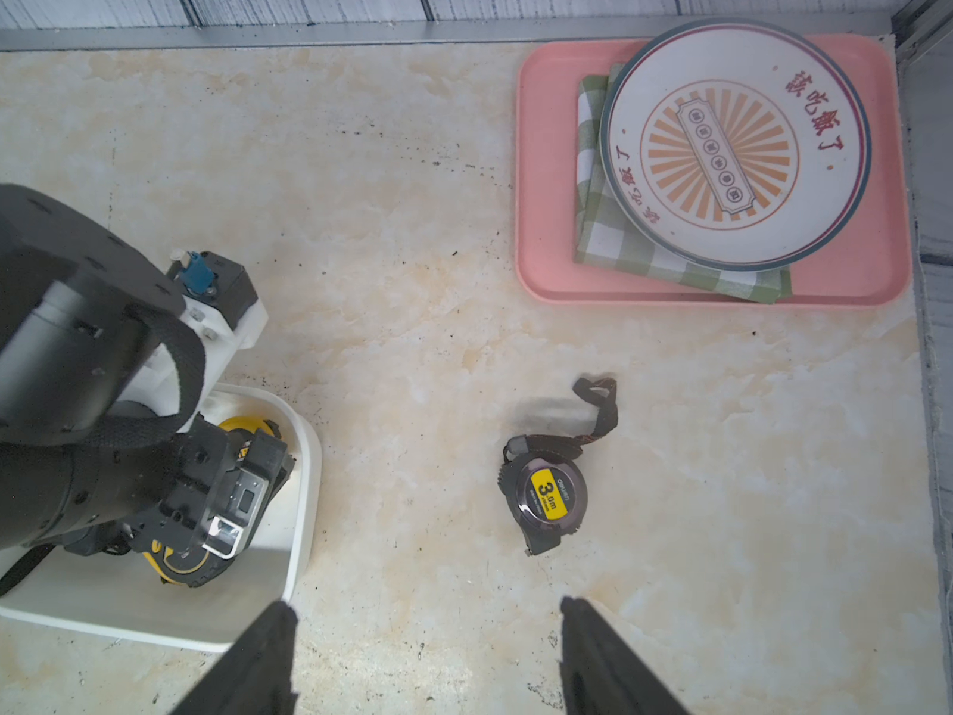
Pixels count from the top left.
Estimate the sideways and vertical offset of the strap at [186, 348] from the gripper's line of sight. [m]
About 0.089 m left and 0.032 m up.
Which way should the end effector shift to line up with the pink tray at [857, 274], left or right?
Going by the photo, right.
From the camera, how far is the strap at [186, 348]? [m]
It's 0.145 m away.
